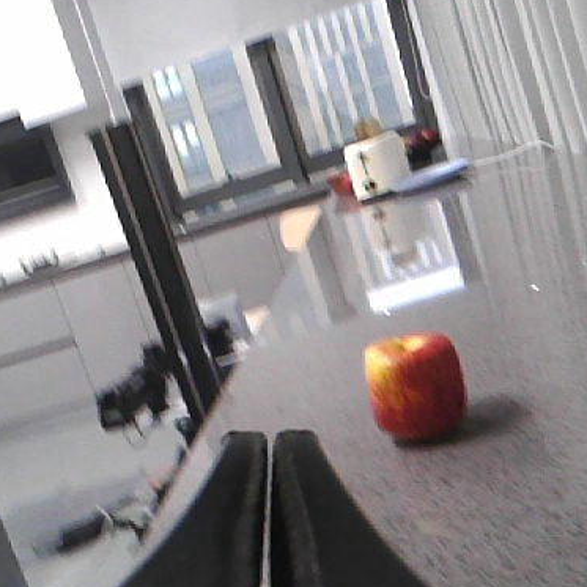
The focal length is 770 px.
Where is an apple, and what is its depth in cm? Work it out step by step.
Pixel: (414, 372)
Opposite edges: (406, 336), (426, 436)
Size in pixels = sqrt((426 - 406)^2 + (436 - 336)^2) = 102 px
Actual size ≈ 6.9 cm
Distance from the camera = focal length * actual size / size in pixels = 770 * 6.9 / 102 = 52.1 cm
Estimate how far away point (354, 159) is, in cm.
224.6
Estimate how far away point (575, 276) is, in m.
0.814
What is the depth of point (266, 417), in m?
0.688
